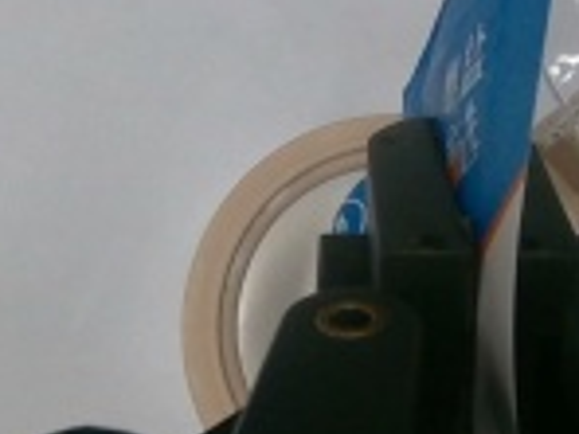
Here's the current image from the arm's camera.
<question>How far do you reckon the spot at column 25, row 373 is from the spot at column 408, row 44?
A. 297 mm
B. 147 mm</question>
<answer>B</answer>
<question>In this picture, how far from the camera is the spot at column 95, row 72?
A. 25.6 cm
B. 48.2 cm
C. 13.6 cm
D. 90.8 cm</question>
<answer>A</answer>
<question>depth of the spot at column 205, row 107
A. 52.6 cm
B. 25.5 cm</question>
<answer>B</answer>
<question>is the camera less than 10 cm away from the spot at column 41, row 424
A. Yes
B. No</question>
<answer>B</answer>
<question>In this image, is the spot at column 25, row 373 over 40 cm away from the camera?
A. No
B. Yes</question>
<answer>A</answer>
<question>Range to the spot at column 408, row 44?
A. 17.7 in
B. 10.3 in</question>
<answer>B</answer>
